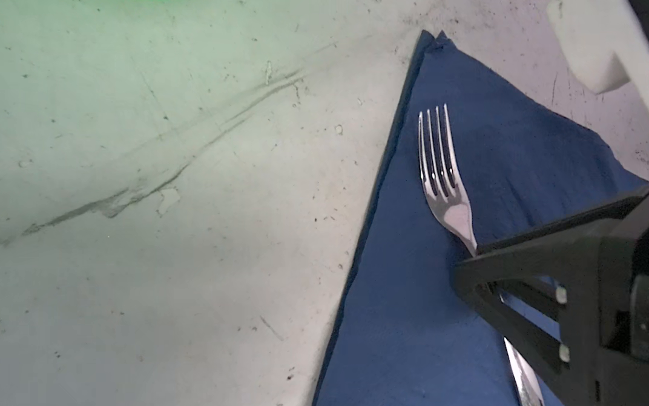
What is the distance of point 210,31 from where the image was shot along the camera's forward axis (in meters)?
0.188

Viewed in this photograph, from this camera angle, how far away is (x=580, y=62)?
113 mm

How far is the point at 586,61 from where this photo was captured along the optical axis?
111 millimetres

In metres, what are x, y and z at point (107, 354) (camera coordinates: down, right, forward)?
(0.050, -0.074, 0.155)

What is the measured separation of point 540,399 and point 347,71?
0.182 m

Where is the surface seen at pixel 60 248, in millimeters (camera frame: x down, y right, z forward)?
(16, -89, 159)

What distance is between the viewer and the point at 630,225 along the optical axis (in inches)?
4.35

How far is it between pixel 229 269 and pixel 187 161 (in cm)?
4.3

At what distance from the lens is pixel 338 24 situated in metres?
0.205

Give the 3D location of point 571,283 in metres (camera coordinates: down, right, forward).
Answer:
(0.024, 0.080, 0.119)

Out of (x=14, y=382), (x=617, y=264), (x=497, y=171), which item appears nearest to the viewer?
(x=617, y=264)

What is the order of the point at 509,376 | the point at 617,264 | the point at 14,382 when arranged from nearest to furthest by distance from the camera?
the point at 617,264 → the point at 14,382 → the point at 509,376

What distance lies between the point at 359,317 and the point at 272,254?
0.146 feet

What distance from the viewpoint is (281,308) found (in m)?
0.171

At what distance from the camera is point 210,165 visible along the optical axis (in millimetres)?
177

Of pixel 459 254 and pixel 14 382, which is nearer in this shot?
pixel 14 382

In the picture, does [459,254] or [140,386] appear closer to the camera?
[140,386]

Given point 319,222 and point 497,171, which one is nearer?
point 319,222

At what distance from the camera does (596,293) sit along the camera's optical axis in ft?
0.362

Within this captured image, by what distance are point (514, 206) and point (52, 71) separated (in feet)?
0.677

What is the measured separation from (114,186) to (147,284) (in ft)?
0.116

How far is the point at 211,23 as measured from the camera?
0.189 metres

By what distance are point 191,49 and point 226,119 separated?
29 millimetres
